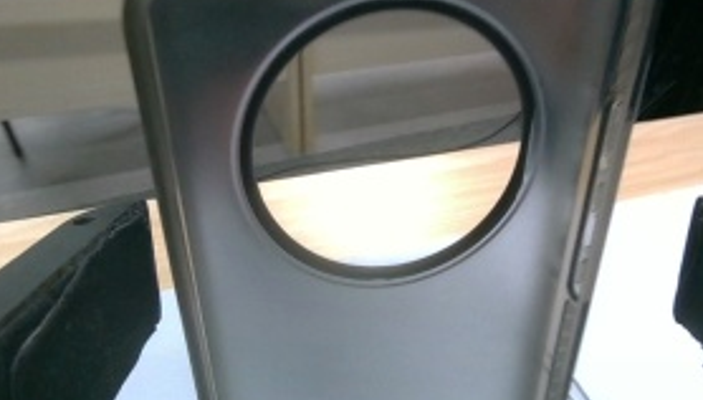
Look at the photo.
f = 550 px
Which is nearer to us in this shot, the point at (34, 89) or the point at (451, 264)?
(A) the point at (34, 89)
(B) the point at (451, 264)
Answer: (B) the point at (451, 264)
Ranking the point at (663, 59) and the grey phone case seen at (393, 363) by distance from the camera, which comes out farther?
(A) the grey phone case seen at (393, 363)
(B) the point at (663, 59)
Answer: (B) the point at (663, 59)
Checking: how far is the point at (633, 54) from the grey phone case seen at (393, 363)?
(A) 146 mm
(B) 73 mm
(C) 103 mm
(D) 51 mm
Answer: (B) 73 mm
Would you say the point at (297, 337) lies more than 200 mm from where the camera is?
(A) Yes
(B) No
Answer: (B) No
